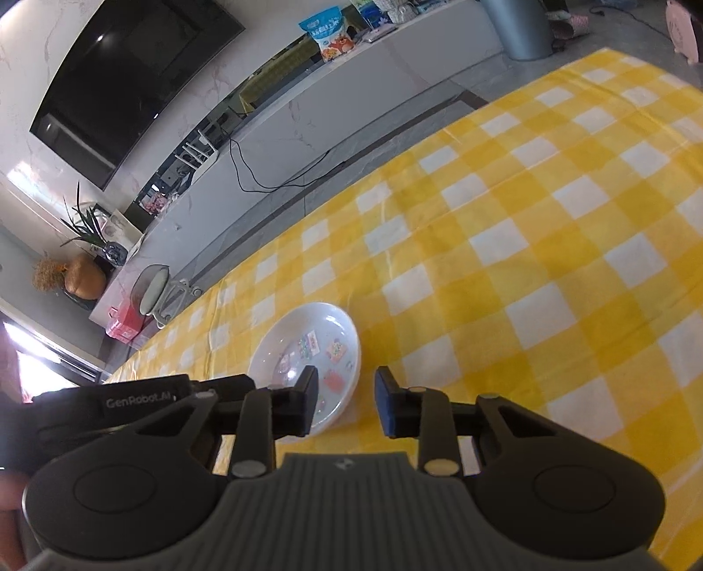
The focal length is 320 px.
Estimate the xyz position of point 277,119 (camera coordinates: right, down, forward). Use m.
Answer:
(-0.286, -0.757, 1.254)

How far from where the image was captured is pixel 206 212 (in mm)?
1547

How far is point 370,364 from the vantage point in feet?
0.629

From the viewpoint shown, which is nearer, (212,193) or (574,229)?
(574,229)

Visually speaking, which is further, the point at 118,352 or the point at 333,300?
the point at 118,352

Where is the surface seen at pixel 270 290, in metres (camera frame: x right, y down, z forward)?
(-0.068, -0.005, 0.299)

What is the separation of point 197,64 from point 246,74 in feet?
0.820

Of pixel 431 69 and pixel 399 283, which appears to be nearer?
pixel 399 283

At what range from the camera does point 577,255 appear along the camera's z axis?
0.469 feet

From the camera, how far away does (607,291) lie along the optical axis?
12.4 centimetres

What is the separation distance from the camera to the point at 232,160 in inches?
53.59

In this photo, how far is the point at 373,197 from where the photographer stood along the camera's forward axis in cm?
27.6

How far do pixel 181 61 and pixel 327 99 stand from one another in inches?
28.94

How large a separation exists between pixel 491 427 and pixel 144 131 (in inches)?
72.91

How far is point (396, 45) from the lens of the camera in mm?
1044

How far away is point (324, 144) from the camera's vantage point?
1.363 m

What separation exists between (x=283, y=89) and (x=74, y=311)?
2346 mm
